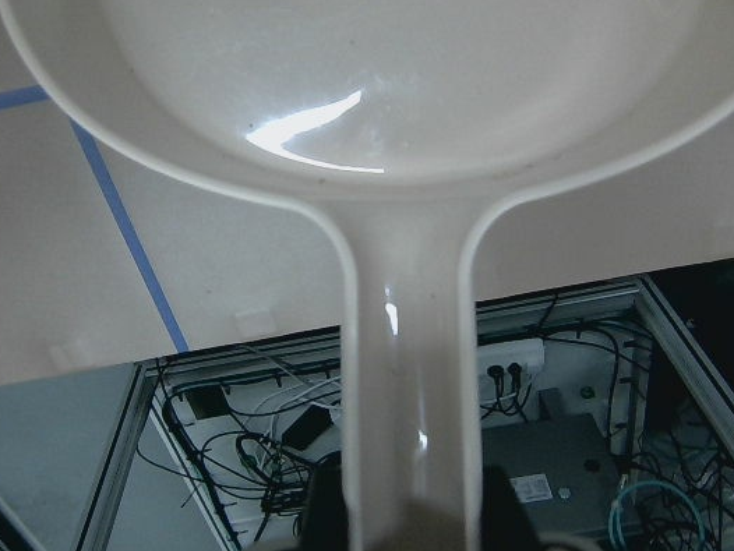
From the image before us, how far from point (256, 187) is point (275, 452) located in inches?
56.21

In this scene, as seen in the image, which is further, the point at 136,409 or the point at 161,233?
the point at 136,409

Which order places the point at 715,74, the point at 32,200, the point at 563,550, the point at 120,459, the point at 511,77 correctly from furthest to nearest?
the point at 120,459
the point at 32,200
the point at 511,77
the point at 715,74
the point at 563,550

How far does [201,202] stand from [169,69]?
0.884ft

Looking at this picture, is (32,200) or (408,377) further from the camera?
(32,200)

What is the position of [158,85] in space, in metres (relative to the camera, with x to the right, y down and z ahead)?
(-0.061, -0.055, 0.188)

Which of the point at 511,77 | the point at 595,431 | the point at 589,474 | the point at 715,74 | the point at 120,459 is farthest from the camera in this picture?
the point at 595,431

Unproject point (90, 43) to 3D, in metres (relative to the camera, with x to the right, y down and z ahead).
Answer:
(-0.076, -0.063, 0.176)

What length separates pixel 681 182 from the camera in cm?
47.0

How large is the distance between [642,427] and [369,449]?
5.306 ft

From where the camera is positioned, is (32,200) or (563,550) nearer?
(563,550)

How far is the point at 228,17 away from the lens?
0.193 metres

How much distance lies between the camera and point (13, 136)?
41.6 centimetres

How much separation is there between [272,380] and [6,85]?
1056 mm

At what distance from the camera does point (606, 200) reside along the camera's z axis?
47.4 cm

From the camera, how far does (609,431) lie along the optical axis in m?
1.577

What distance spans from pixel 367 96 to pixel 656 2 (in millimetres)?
88

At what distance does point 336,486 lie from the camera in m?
0.148

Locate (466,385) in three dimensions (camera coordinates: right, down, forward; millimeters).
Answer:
(20, 22, 132)

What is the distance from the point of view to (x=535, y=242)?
0.490 m

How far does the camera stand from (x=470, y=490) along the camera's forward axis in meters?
0.128

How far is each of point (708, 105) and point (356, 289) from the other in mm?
101

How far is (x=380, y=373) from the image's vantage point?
13.4 cm
